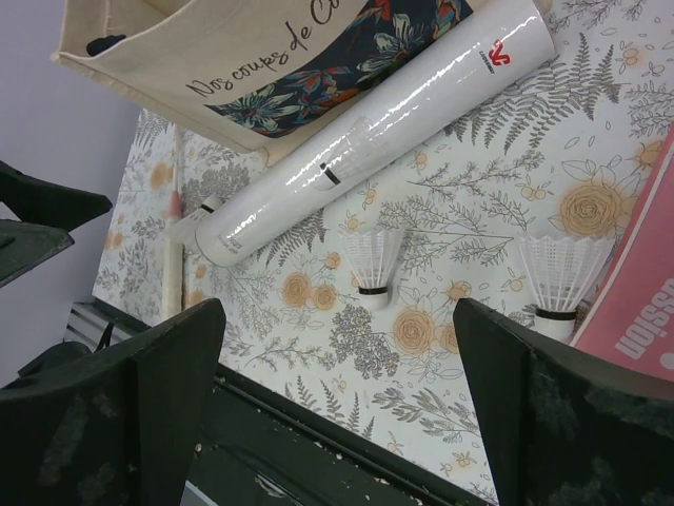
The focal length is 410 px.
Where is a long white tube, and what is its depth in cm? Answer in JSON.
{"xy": [501, 42], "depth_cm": 31.0}
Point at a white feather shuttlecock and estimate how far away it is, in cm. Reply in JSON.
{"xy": [183, 231], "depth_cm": 57.5}
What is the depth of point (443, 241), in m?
0.370
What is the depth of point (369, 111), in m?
0.363
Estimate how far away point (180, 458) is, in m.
0.112
